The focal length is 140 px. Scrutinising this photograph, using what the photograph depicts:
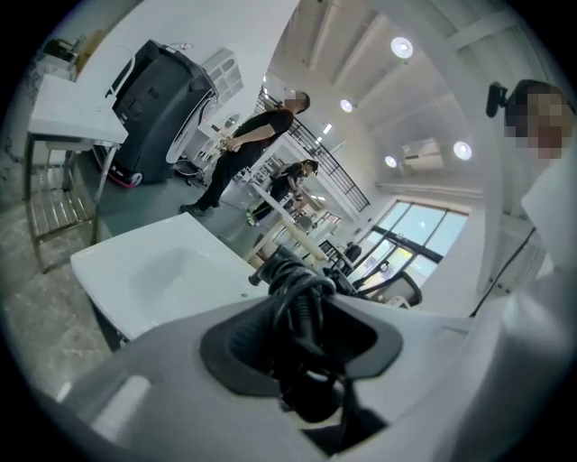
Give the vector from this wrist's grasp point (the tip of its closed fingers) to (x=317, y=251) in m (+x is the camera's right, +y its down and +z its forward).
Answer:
(0.121, 0.076, 0.654)

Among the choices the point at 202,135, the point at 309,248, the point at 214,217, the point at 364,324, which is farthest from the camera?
the point at 202,135

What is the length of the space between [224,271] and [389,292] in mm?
1003

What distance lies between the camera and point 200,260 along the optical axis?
0.38m

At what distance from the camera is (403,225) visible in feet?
14.46

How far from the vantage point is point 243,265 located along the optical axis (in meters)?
0.50

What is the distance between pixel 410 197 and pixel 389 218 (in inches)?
49.34

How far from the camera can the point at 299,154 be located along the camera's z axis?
5.37 m

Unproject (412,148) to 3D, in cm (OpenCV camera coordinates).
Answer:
(418.1, -287.3, 353.1)

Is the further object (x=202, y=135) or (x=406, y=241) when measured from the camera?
(x=406, y=241)

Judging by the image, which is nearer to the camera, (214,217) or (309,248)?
(309,248)

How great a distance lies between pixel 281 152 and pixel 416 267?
6398 millimetres

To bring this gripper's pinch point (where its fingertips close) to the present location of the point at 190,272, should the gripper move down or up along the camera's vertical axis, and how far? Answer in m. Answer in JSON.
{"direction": "down", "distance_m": 0.090}

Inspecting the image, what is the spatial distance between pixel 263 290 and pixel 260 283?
0.03m

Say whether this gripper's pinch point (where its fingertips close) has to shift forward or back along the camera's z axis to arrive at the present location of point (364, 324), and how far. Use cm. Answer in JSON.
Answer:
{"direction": "back", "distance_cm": 4.7}

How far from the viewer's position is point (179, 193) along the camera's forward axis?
130.2 centimetres

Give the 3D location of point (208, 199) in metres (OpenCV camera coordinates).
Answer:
(-0.994, -0.332, 1.394)

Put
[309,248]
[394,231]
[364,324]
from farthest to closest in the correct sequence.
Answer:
[394,231], [309,248], [364,324]

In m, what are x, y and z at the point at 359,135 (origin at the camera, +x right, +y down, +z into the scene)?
(2.674, -3.897, 4.747)

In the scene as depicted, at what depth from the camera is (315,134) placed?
507.4 cm

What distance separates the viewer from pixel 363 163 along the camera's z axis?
540.3 cm

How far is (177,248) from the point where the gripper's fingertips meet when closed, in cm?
41.1

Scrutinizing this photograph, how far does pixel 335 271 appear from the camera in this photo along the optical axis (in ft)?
3.81

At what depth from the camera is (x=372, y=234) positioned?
5.37 metres

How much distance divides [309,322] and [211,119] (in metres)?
3.81

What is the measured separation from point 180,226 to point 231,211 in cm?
192.8

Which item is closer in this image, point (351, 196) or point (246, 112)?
point (246, 112)
